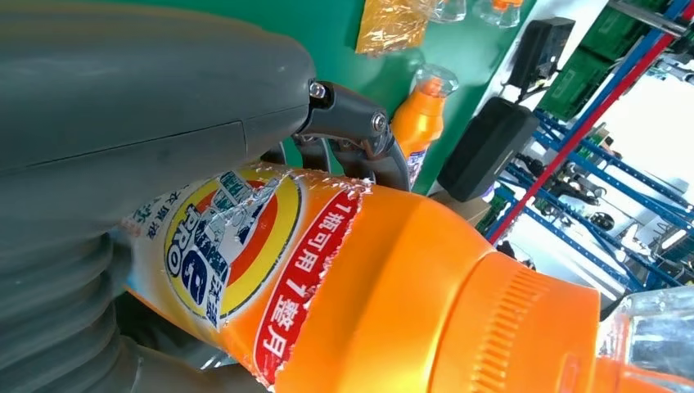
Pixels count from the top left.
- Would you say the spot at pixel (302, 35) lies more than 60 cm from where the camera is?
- no
